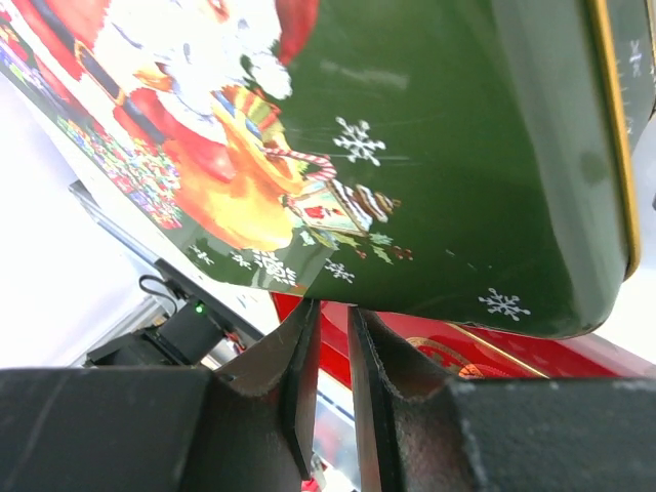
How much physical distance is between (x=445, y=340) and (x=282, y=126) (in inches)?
5.91

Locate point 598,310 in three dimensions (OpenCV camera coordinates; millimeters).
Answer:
(59, 13, 90)

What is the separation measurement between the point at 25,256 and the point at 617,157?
2.298 feet

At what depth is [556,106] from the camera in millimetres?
62

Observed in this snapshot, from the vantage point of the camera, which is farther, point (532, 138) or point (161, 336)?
point (161, 336)

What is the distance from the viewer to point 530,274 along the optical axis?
0.084 meters

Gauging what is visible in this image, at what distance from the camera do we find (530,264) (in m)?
0.082

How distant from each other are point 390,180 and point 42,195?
24.80 inches

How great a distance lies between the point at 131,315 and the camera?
2.536 feet

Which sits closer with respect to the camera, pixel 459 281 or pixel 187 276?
pixel 459 281

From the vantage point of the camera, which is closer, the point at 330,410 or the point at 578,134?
the point at 578,134

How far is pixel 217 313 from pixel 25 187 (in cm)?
32.2

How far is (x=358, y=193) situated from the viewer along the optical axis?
3.51 inches

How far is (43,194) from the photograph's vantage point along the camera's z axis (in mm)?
551

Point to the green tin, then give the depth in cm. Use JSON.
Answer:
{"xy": [441, 185], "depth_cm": 7.7}

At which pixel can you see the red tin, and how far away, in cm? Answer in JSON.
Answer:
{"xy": [492, 353], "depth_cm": 18.4}

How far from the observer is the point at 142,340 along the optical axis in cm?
43.6

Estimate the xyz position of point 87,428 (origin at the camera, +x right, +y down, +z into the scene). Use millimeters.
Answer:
(-19, 14, 31)

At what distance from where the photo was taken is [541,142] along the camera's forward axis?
0.064 meters
